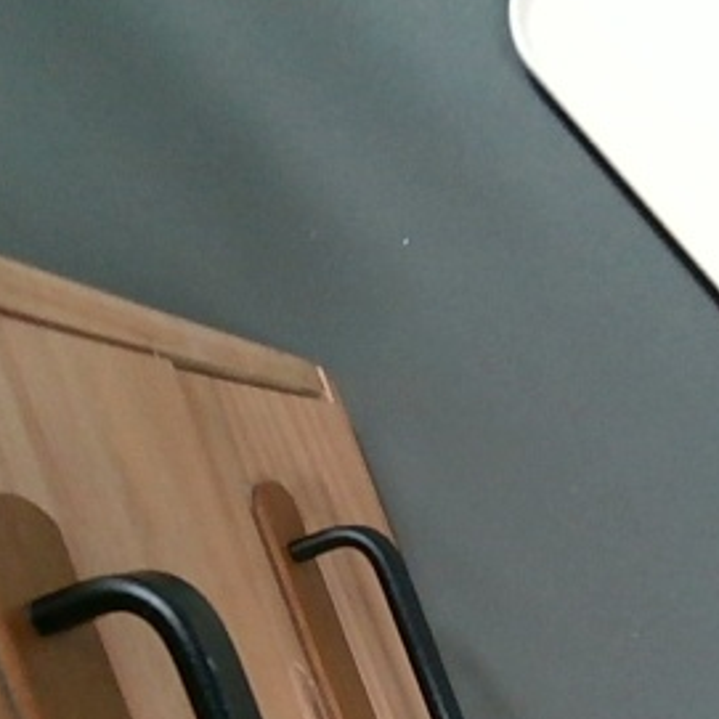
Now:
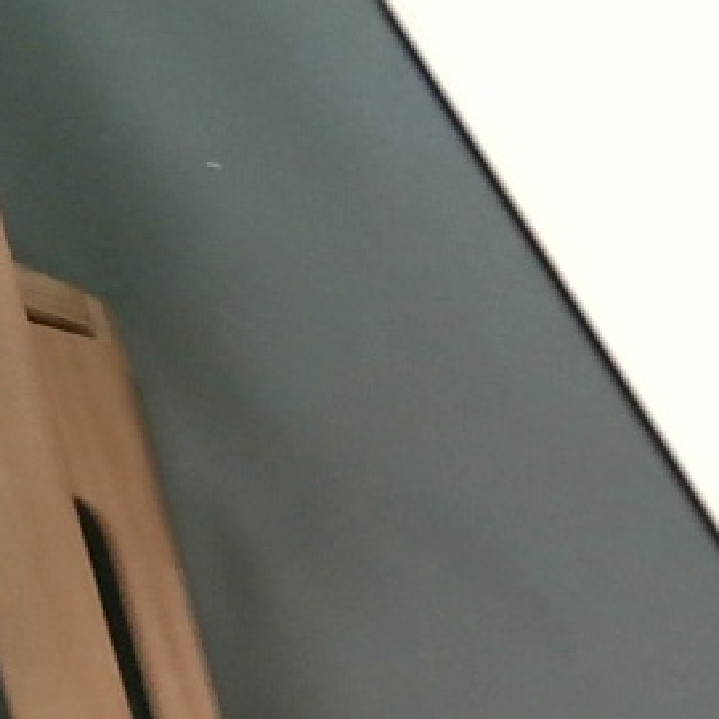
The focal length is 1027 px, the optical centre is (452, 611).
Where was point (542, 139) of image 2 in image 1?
[690, 177]
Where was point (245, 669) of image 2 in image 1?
[479, 666]
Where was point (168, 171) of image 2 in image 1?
[369, 252]
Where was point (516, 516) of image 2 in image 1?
[703, 504]
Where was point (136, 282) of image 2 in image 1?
[352, 349]
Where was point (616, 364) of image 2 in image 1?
out of view
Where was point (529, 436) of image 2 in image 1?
[707, 434]
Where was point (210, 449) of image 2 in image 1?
[430, 482]
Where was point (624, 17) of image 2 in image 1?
out of view
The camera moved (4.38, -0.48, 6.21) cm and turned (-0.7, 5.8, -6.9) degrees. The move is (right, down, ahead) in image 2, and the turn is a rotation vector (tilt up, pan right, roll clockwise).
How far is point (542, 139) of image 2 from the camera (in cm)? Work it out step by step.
Same point in image 1: (690, 177)
Lens distortion: small
With the camera's turn undone = (690, 177) rotated by (0.7, -5.8, 6.9) degrees = (634, 196)
Shift in x = 634 − 542 = 92 px
Pixels from centre = 634 − 452 = 182 px
Depth = (focal length × move right − pixels from centre × move ahead) / shift = (1027 × 4.38 − 182 × 6.21) / 92 = (4498.26 − 1130.22) / 92 = 3368.04 / 92 = 36.6 cm
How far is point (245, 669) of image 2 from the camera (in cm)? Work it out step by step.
Same point in image 1: (479, 666)
Lens distortion: small
With the camera's turn undone = (479, 666) rotated by (0.7, -5.8, 6.9) degrees = (369, 650)
Shift in x = 369 − 245 = 124 px
Pixels from centre = 369 − 452 = -83 px
Depth = (focal length × move right − pixels from centre × move ahead) / shift = (1027 × 4.38 − (-83) × 6.21) / 124 = (4498.26 − (-515.43)) / 124 = 5013.69 / 124 = 40.4 cm
